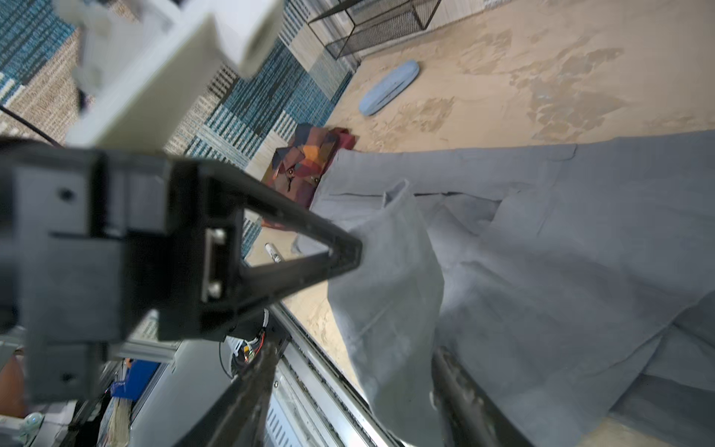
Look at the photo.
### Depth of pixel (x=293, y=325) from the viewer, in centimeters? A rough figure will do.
Somewhere near 47 cm.

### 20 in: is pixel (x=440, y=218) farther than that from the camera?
No

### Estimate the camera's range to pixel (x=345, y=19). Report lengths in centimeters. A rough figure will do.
74 cm, roughly.

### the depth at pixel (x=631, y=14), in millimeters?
Somewhere near 334 mm.

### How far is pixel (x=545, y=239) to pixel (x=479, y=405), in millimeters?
About 258 mm, straight-line.

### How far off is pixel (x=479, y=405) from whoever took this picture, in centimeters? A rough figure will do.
Maybe 7 cm.

